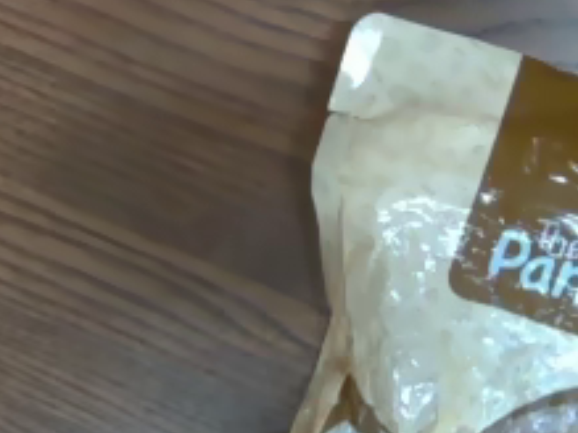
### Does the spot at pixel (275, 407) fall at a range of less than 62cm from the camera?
Yes

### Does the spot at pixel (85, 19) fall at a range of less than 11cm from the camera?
No

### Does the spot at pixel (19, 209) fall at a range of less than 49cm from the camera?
Yes

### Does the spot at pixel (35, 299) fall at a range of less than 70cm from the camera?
Yes

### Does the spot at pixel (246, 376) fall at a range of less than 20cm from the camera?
No

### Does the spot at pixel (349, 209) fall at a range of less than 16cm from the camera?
No

